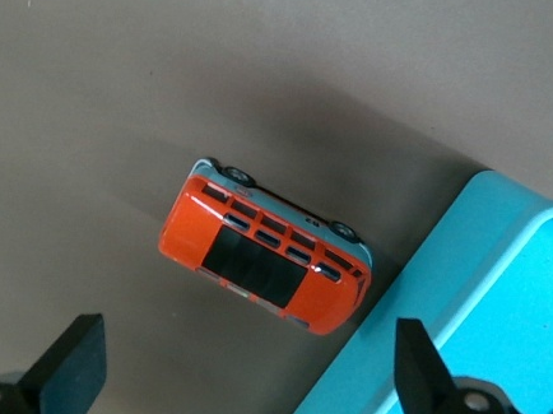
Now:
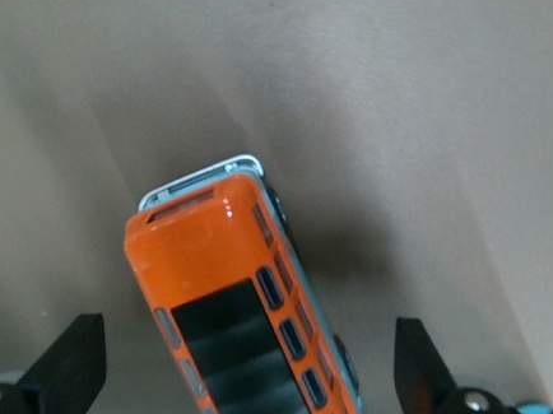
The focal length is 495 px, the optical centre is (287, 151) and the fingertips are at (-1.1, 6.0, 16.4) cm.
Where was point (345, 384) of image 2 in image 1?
[331, 240]
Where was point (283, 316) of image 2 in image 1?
[254, 230]
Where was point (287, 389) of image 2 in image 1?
[279, 262]
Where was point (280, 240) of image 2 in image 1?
[237, 193]
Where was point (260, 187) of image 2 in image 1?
[209, 174]
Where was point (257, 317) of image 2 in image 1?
[238, 240]
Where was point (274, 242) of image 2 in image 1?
[230, 197]
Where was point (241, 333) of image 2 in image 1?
[237, 252]
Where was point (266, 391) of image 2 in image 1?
[272, 270]
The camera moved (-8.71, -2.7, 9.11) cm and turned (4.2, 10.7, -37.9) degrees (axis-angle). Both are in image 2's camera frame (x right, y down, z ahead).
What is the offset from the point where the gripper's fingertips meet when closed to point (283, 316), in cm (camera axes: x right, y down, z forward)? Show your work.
Same point in image 1: (254, 230)
Lens distortion: small
Without the rotation = (254, 230) rotated by (-4.2, -10.7, 37.9) degrees = (108, 199)
Shift in x = 108 - 283 = -175 px
Pixels from centre = 108 - 287 = -179 px
Depth = (focal length * move right - pixels from centre * move ahead) / shift = (495 * (-8.71) - (-179) * 9.11) / (-175) = (-4311.45 - (-1630.69)) / (-175) = -2680.76 / (-175) = 15.3 cm
Right of the camera = (x - centre x) * depth / focal length = (283 - 287) * 15.3 / 495 = -0.1 cm
Down from the camera = (y - centre y) * depth / focal length = (316 - 151) * 15.3 / 495 = 5.1 cm
Offset = (right, down, depth) - fingertips = (-0.1, 5.1, 15.3) - (-1.1, 6.0, 16.4) = (1.0, -0.9, -1.1) cm
Would the fingertips close on that exact spot? yes
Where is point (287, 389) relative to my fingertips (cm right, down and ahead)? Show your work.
Same point in image 1: (279, 262)
Lens distortion: small
Without the rotation = (279, 262) rotated by (-4.2, -10.7, 37.9) degrees = (108, 242)
Shift in x = 108 - 287 = -179 px
Pixels from centre = 108 - 287 = -179 px
Depth = (focal length * move right - pixels from centre * move ahead) / shift = (495 * (-8.71) - (-179) * 9.11) / (-179) = (-4311.45 - (-1630.69)) / (-179) = -2680.76 / (-179) = 15.0 cm
Right of the camera = (x - centre x) * depth / focal length = (287 - 287) * 15.0 / 495 = 0.0 cm
Down from the camera = (y - centre y) * depth / focal length = (389 - 151) * 15.0 / 495 = 7.2 cm
Offset = (right, down, depth) - fingertips = (0.0, 7.2, 15.0) - (-1.1, 6.0, 16.4) = (1.1, 1.2, -1.4) cm
Would the fingertips close on that exact spot? maybe
